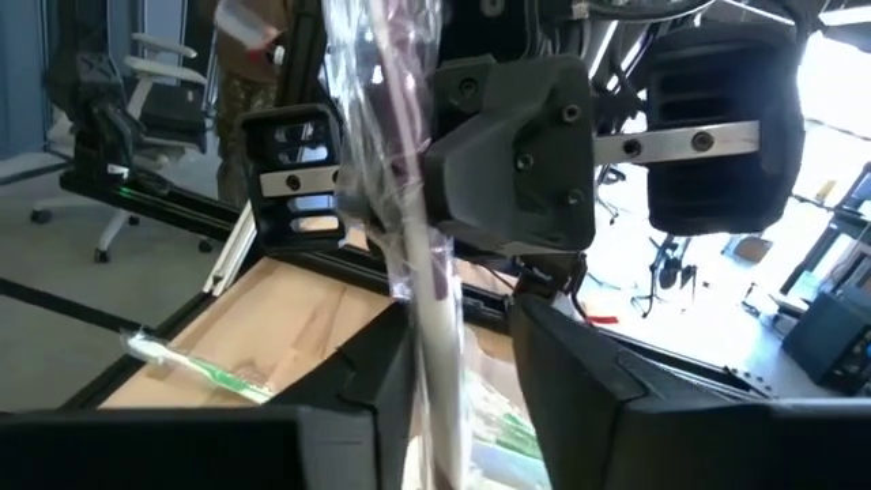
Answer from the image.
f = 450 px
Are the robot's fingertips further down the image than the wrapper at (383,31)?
yes
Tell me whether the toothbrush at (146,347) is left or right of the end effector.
left
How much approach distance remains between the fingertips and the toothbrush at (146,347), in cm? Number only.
22
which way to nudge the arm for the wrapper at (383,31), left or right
left
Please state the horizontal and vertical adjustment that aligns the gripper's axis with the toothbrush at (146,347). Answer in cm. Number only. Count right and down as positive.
(-26, 16)
